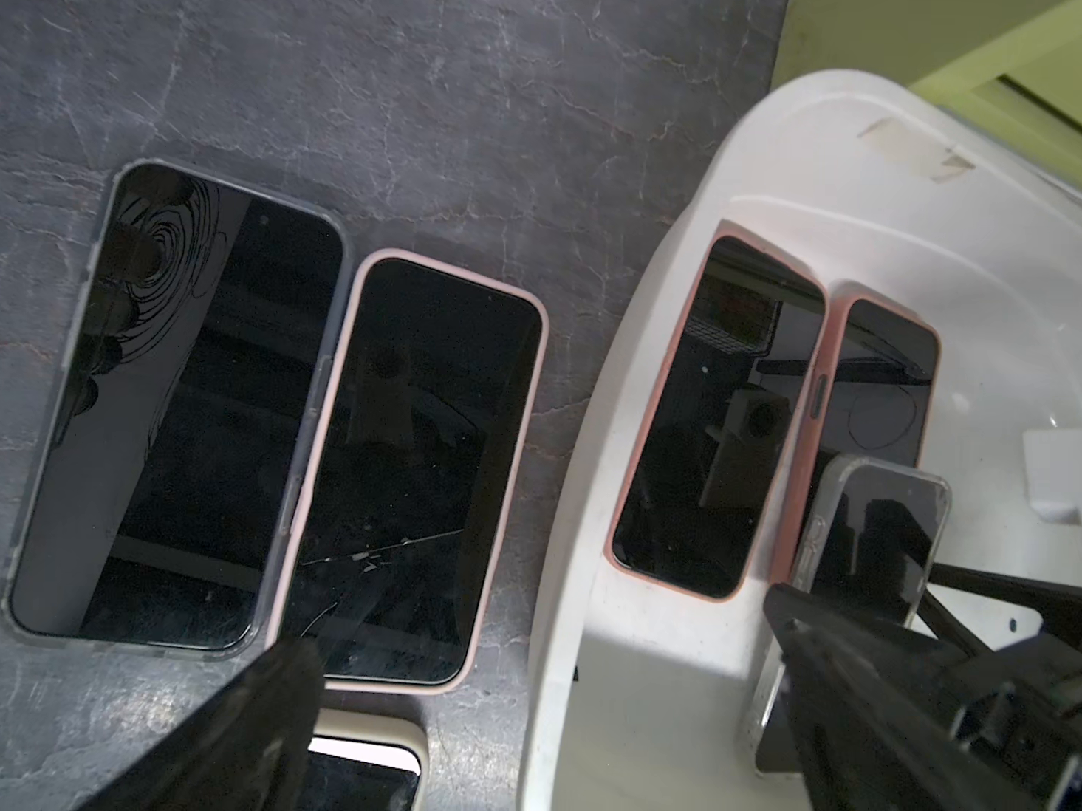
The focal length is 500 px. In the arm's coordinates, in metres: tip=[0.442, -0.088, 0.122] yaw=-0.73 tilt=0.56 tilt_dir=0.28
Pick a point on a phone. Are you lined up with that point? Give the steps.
Phone: pixel (402, 510)
Where the gripper would land: (465, 511)
Error right in the picture ≈ -0.023 m
Error up in the picture ≈ 0.002 m
Picture right, in the arm's axes = (cos(yaw), sin(yaw)) = (cos(-0.73), sin(-0.73)) = (0.745, -0.667)
Picture up, in the arm's axes = (-sin(yaw), cos(yaw)) = (0.667, 0.745)
Move = error right × picture right + error up × picture up = -0.023 × (0.745, -0.667) + 0.002 × (0.667, 0.745) = (-0.016, 0.017) m
New position = tip + move = (0.442, -0.088) + (-0.016, 0.017) = (0.426, -0.071) m
Length of the move = √((-0.016)² + 0.017²) = 0.023 m
Lined up (within 0.02 m)? 0.023 ≥ 0.02, so no
